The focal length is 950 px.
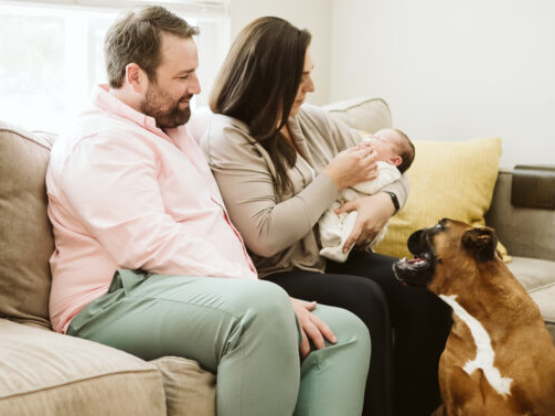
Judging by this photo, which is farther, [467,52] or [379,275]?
[467,52]

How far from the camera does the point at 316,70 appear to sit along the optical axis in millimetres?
3888

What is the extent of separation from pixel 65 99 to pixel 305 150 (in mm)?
992

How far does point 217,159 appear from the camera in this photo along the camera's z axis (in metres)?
2.25

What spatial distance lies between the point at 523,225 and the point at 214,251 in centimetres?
139

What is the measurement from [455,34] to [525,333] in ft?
5.91

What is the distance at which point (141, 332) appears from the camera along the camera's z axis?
6.16 ft

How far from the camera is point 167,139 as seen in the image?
215cm

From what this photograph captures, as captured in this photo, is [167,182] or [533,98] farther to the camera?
[533,98]

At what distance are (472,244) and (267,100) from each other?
23.3 inches

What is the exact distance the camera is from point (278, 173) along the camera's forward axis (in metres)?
2.29

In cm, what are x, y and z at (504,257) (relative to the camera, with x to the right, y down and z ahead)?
(67, 15, 281)

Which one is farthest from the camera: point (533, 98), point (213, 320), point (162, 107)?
point (533, 98)

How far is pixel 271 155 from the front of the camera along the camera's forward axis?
2.31 m

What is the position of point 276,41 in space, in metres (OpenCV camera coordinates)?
(0.00, -0.39, 2.25)

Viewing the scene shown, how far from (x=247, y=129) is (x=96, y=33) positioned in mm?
1024

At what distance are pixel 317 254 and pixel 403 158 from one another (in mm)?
427

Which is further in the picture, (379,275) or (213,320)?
(379,275)

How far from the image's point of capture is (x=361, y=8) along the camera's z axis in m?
3.85

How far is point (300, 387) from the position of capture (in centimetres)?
193

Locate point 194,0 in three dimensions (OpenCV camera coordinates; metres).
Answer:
(-0.29, -0.72, 3.32)

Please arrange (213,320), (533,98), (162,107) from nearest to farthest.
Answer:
1. (213,320)
2. (162,107)
3. (533,98)

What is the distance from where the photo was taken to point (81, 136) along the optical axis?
2.02 meters
